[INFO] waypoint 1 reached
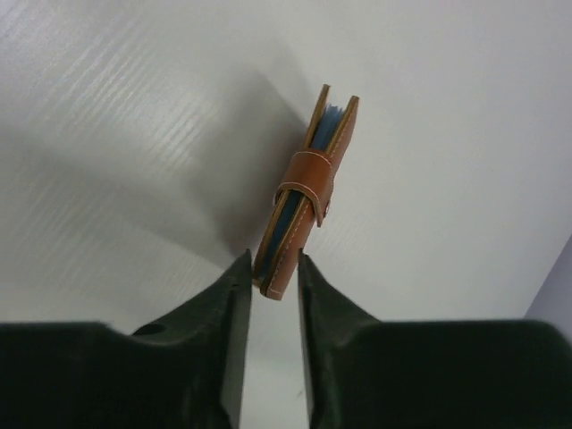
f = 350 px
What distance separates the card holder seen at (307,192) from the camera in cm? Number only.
16.6

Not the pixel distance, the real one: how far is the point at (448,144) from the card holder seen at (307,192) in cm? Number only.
21.4

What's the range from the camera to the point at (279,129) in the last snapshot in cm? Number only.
21.9

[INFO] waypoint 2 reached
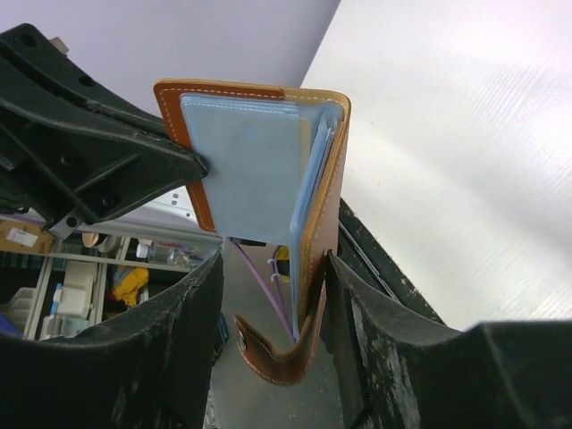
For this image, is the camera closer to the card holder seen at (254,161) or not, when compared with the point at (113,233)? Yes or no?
Yes.

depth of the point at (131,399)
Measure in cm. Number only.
6.2

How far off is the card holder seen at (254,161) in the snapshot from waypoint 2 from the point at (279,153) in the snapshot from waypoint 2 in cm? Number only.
1.4

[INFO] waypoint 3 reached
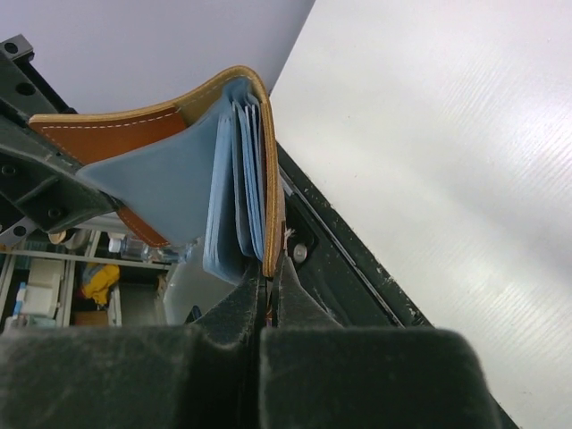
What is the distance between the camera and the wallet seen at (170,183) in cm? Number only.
14.7

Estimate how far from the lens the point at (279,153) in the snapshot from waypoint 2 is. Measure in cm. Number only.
15.9

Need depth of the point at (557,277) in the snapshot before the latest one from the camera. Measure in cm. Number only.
26.5

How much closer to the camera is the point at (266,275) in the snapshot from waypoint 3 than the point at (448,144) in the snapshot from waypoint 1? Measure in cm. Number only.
20.4

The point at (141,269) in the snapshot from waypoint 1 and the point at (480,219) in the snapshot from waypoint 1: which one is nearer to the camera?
point at (141,269) in the snapshot from waypoint 1

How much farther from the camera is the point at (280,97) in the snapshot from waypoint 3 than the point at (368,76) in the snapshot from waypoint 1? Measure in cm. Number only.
40.5

